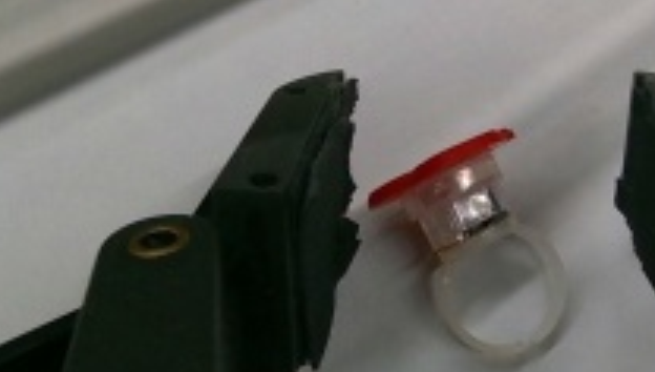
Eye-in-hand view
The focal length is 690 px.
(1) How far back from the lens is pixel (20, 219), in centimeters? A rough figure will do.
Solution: 12 centimeters
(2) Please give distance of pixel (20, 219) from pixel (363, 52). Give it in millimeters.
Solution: 65 millimeters
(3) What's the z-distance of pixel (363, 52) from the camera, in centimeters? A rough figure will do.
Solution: 13 centimeters
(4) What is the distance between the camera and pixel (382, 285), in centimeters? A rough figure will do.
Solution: 11 centimeters
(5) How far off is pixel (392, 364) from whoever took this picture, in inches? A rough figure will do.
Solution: 4 inches
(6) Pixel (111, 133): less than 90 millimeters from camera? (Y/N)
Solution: N
